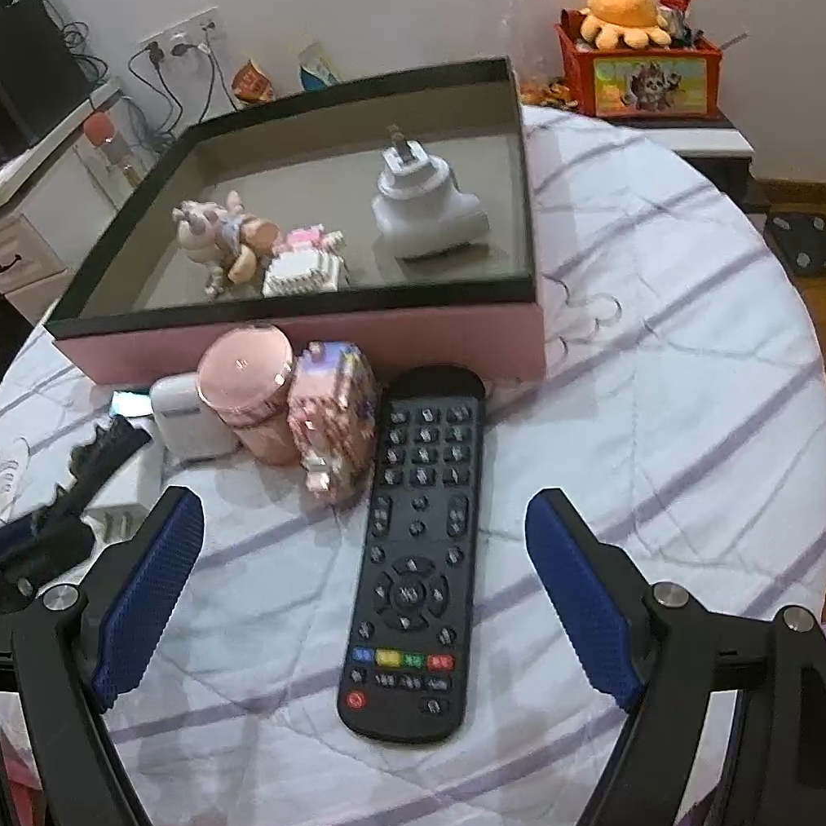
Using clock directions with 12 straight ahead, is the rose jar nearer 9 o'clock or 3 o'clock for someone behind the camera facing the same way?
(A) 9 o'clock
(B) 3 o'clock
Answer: A
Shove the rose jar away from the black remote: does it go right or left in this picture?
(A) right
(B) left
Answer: B
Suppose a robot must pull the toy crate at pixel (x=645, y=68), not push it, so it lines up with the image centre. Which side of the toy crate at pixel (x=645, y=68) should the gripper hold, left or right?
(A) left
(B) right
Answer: A
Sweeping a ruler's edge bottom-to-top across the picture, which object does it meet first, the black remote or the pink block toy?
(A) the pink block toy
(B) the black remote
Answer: B
